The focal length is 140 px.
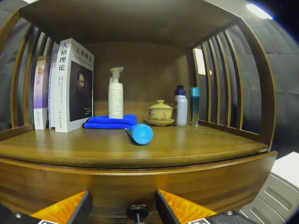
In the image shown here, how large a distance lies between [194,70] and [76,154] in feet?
1.715

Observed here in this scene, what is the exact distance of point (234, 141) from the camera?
22.8cm

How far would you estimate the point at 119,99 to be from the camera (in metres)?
0.374

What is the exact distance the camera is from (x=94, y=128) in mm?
316

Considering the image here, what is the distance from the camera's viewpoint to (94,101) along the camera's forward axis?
0.453 m

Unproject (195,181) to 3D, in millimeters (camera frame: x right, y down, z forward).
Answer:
(57, 88, 137)

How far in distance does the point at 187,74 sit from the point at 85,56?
0.371m

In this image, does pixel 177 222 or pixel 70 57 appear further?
pixel 70 57

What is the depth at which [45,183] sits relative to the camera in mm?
103

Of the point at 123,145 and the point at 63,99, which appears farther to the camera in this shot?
the point at 63,99

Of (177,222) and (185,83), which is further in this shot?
(185,83)

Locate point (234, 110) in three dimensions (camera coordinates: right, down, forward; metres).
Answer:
(0.225, -0.015, 0.319)

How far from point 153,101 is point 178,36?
300 mm

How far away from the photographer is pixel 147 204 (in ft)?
0.409

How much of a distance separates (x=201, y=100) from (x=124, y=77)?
29.1cm

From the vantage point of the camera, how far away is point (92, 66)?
0.393m

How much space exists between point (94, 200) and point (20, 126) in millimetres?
271

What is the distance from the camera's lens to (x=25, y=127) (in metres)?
0.234

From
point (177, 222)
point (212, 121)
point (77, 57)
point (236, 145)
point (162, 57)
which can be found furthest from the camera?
point (162, 57)

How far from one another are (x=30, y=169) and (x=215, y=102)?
1.511ft

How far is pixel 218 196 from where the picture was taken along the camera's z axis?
14.6cm

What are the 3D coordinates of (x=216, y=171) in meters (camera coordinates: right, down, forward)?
(0.087, 0.077, 0.143)

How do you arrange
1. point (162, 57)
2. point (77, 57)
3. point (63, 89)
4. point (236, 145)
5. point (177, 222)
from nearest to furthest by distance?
1. point (177, 222)
2. point (236, 145)
3. point (63, 89)
4. point (77, 57)
5. point (162, 57)
